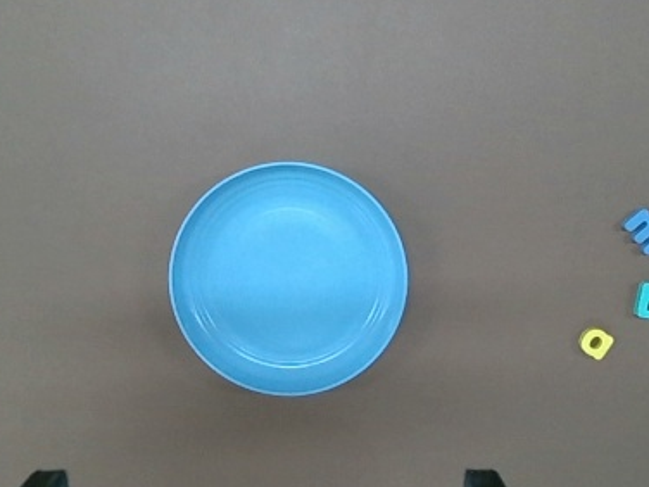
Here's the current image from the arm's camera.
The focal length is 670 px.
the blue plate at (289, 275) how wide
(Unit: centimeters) 19.7 cm.
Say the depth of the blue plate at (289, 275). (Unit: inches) 22.6 in.
